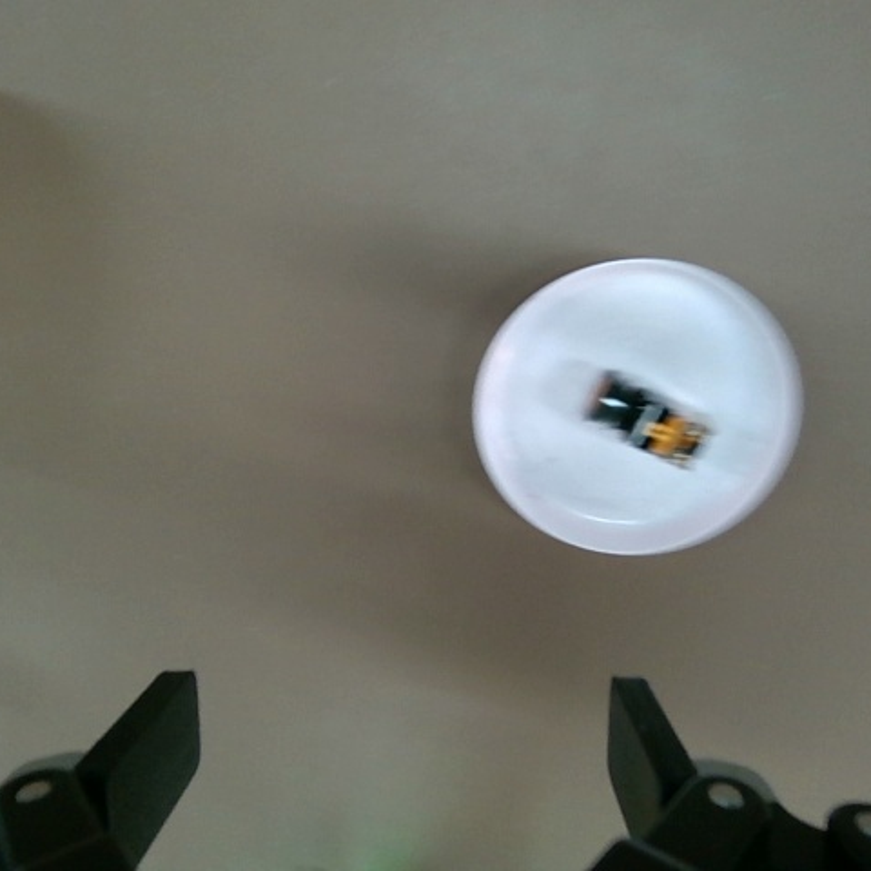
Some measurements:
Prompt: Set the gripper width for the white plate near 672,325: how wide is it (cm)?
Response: 19.1

